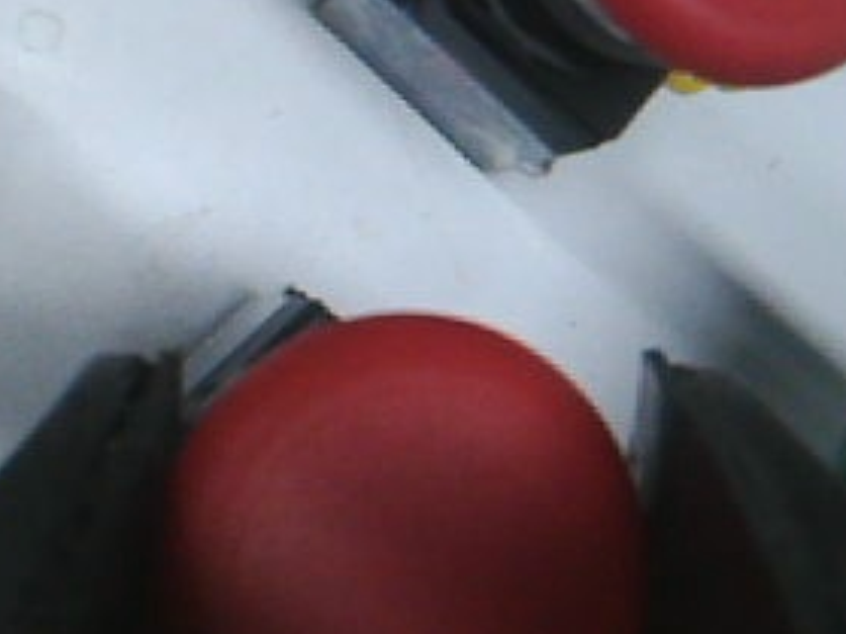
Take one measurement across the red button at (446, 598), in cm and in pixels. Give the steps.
True span ≈ 3.6 cm
Opposite edges: (151, 556), (638, 626)
Span in pixels = √((638 − 151)² + (626 − 556)²) = 492 px
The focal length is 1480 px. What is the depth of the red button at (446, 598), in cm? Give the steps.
Distance = focal length × true span / span in pixels = 1480 × 3.6 / 492 = 10.8 cm
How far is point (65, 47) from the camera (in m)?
0.182
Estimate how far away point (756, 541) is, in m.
0.093
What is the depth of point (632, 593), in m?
0.110
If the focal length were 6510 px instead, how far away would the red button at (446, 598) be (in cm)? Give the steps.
Distance = focal length × true span / span in pixels = 6510 × 3.6 / 492 = 47.6 cm
